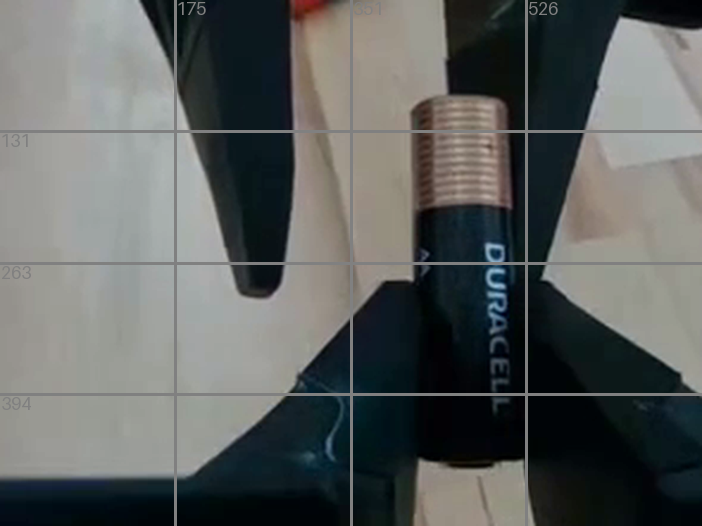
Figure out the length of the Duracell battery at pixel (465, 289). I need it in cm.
4.8 cm or so.
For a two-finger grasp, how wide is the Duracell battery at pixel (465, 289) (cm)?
Something like 1.2 cm.
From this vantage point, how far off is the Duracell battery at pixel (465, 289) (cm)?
About 9.8 cm.
